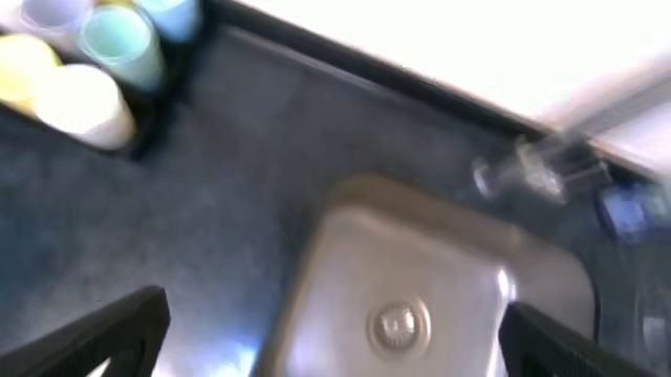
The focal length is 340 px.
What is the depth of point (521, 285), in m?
0.48
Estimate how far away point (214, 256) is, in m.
0.43
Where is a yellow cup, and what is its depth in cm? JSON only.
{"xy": [28, 59], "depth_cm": 38.2}
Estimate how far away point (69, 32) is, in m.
0.40
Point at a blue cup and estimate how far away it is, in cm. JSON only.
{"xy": [117, 40], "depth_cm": 41.7}
